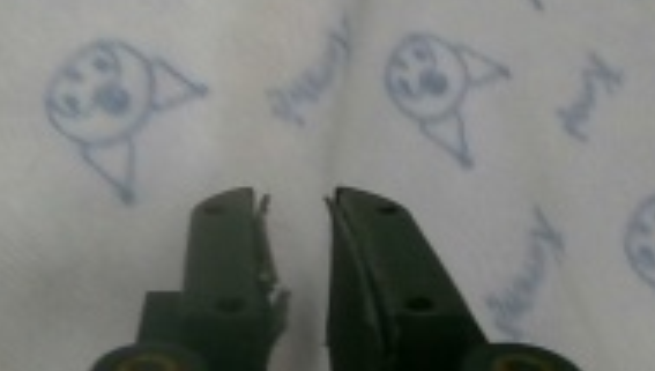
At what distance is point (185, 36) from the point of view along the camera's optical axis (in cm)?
14.5

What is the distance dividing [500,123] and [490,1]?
34 millimetres

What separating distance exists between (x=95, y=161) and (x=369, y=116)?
64 millimetres

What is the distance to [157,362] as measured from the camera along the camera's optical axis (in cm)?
7.1

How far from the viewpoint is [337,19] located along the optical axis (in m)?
0.164

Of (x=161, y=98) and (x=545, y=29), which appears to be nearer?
(x=161, y=98)

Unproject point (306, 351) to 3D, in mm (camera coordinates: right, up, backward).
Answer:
(-4, -27, -121)

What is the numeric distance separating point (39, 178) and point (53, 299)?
0.79 inches

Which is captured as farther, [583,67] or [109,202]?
[583,67]

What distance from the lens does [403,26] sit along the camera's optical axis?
179 mm

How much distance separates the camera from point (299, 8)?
16.2cm

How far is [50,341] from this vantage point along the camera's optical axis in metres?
0.109

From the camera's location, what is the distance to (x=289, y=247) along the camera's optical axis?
12.6 cm

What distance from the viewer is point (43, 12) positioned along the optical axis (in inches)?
5.30

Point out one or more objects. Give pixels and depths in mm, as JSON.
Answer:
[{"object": "cloth", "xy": [8, 116], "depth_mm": 120}]

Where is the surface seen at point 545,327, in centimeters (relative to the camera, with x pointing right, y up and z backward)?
(4.6, -3.1, -16.9)

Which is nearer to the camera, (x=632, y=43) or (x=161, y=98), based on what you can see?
(x=161, y=98)
